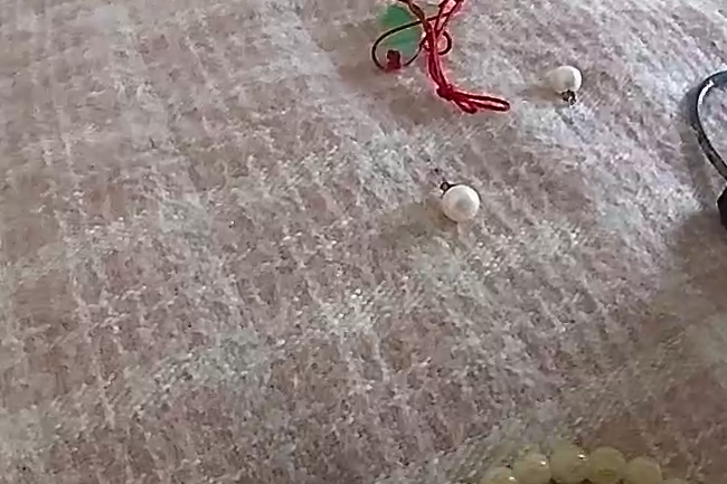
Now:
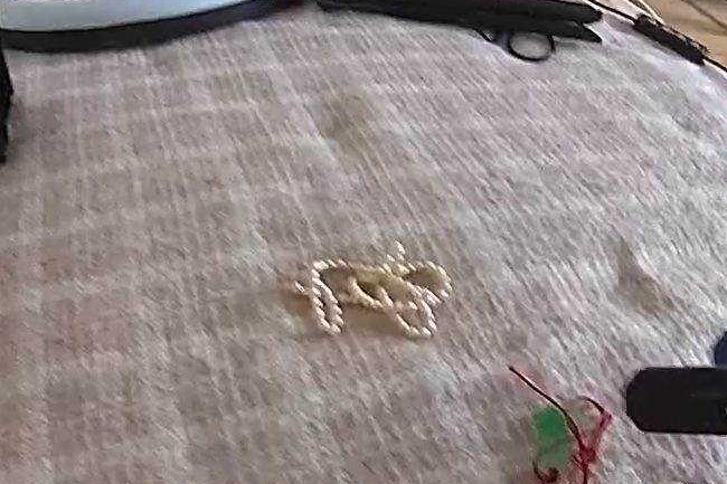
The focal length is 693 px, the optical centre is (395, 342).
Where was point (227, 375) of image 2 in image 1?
[45, 34]
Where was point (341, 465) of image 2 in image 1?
[145, 79]
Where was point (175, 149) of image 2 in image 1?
out of view
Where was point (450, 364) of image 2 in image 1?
out of view
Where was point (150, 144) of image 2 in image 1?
out of view
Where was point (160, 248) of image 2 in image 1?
out of view
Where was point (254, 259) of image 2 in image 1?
out of view
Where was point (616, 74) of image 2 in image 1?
out of view
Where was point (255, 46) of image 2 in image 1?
out of view
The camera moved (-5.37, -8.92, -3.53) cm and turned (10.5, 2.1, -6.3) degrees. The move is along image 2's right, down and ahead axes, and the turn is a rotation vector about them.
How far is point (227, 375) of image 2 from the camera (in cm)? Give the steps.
Same point in image 1: (45, 34)
Lens distortion: too large to triangulate
Estimated depth ~ 23.7 cm
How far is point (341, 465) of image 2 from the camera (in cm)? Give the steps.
Same point in image 1: (145, 79)
Lens distortion: too large to triangulate
Estimated depth ~ 22.1 cm
